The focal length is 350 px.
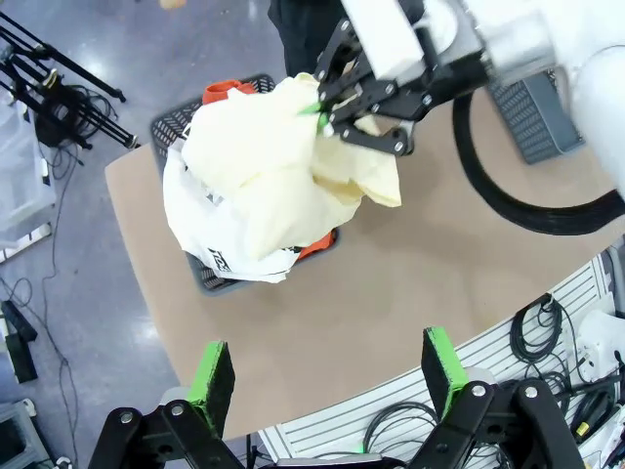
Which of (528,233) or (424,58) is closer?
(424,58)

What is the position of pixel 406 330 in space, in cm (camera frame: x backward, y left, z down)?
(-61.9, -17.7, 17.5)

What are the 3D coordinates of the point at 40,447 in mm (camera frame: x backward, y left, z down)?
(-1251, 1473, 1154)

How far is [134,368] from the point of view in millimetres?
1443

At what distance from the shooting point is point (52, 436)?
1394 millimetres

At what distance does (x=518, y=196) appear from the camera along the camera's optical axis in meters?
0.64

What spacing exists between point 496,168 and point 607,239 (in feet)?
1.23

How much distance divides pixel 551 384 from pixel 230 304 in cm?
86.1

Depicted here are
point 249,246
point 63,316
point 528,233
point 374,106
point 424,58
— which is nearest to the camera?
point 424,58

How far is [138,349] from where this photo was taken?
1450 millimetres

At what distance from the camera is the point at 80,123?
59.40 inches

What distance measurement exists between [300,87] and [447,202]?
435 millimetres

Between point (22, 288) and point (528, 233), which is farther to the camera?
point (22, 288)

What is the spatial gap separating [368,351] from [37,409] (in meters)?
2.01

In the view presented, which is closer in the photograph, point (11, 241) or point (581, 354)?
point (581, 354)

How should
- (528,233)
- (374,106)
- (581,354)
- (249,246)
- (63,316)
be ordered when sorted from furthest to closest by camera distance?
(63,316) → (581,354) → (528,233) → (249,246) → (374,106)

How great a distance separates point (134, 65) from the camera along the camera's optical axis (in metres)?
1.55

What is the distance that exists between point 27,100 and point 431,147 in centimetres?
134.9

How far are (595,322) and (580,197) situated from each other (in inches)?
14.40

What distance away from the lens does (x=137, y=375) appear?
56.72 inches

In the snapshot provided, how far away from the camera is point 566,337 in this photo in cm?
76.0

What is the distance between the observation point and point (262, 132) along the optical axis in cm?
29.7

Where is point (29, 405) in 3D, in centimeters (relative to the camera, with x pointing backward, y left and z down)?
(-135.0, 157.3, 95.5)
